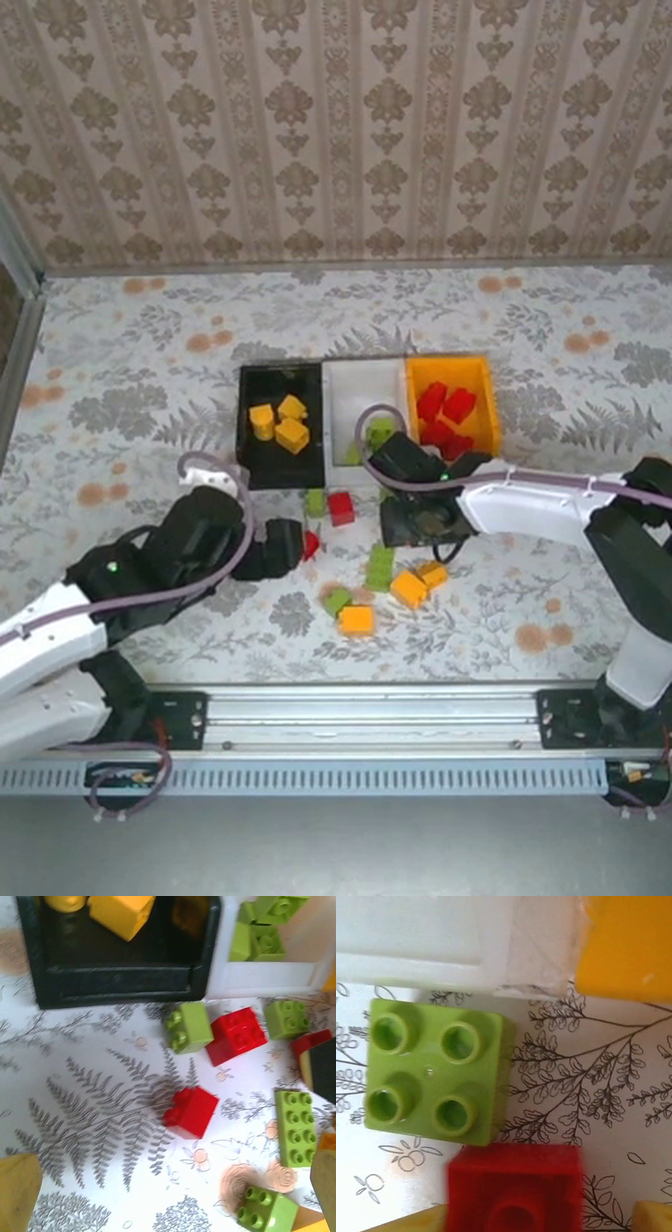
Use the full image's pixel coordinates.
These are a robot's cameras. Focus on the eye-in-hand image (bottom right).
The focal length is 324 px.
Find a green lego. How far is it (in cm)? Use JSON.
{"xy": [435, 1074], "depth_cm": 7.4}
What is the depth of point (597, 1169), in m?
0.095
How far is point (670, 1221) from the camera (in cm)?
7.6
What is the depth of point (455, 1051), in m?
0.073
